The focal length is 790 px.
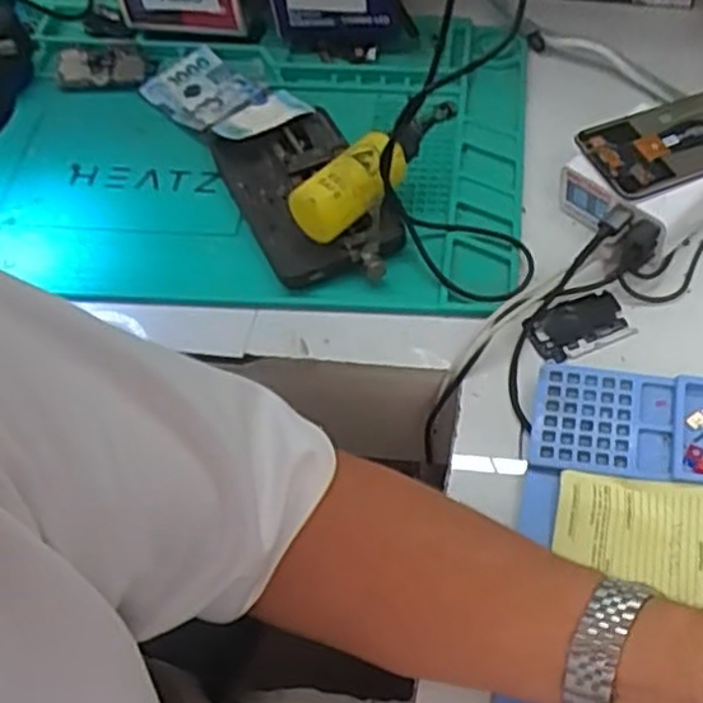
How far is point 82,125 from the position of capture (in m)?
0.677

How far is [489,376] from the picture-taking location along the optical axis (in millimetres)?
483

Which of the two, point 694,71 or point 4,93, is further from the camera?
point 694,71

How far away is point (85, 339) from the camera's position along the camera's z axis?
30.1 cm

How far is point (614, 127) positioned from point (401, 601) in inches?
13.95

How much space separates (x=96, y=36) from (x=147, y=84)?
0.267ft

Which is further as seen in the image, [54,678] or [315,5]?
[315,5]

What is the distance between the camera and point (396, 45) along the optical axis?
67.5 centimetres

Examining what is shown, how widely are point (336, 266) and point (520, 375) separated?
141 mm

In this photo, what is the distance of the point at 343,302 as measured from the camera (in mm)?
534

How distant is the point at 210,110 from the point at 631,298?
34.7 cm

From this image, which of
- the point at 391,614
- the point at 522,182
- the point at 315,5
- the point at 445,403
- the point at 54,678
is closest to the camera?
the point at 54,678

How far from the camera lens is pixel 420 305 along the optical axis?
523mm

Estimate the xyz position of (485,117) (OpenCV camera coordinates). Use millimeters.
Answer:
(104, -169, 619)

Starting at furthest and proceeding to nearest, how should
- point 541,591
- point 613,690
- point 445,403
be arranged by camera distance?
point 445,403, point 541,591, point 613,690

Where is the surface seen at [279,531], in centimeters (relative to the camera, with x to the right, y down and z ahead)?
(-3.1, 8.2, 35.9)

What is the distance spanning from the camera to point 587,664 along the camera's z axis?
294 mm

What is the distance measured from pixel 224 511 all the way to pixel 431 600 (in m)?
0.101

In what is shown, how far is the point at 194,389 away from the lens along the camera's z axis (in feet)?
1.106

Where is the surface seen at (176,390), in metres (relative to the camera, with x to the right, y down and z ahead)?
(-0.066, 0.018, 0.331)

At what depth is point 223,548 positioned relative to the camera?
0.336 meters

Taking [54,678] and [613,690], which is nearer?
[54,678]

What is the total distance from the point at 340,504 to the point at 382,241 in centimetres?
21.5
